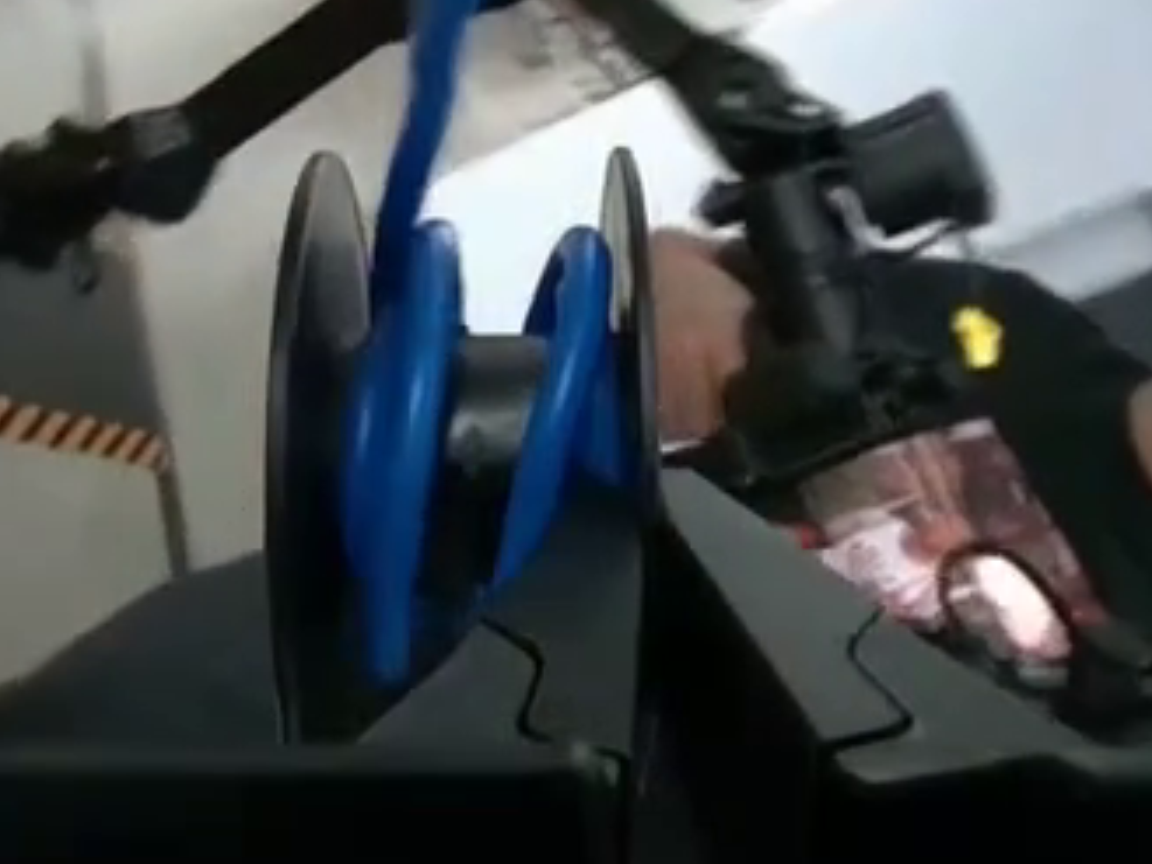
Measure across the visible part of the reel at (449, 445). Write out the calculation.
Actual size ≈ 3.5 cm
Opposite edges: (266, 448), (655, 443)
Size in pixels = √((655 − 266)² + (448 − 443)²) = 389 px
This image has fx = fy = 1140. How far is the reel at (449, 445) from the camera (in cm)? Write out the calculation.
Distance from the camera = focal length × actual size ÷ size in pixels = 1140 × 3.5 ÷ 389 = 10.3 cm
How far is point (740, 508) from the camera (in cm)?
9.2
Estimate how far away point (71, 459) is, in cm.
205.6
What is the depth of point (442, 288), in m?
0.117
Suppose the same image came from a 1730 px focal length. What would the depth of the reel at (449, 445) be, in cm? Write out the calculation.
Distance from the camera = focal length × actual size ÷ size in pixels = 1730 × 3.5 ÷ 389 = 15.6 cm
